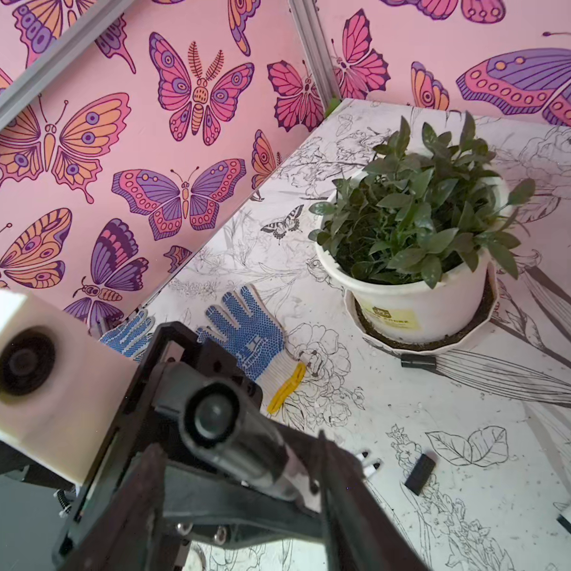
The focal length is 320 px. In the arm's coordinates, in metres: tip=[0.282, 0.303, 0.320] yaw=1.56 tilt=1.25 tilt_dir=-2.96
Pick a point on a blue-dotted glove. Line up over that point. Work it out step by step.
Blue-dotted glove: pixel (245, 329)
Spot straight below the gripper: (259, 473)
Offset right in the image ≈ -0.151 m
Offset up in the image ≈ 0.257 m
Image right, in the arm's axes = (cos(yaw), sin(yaw)) = (cos(1.56), sin(1.56)) = (0.011, 1.000)
Image up, in the arm's axes = (-sin(yaw), cos(yaw)) = (-1.000, 0.011)
Move = offset right × image right + offset up × image up = -0.151 × (0.011, 1.000) + 0.257 × (-1.000, 0.011) = (-0.259, -0.148) m
Goal = tip + move = (0.282, 0.303) + (-0.259, -0.148) = (0.023, 0.155) m
Distance to move = √((-0.259)² + (-0.148)²) = 0.298 m
Lined up before the move (within 0.02 m)? 0.298 ≥ 0.02, so no
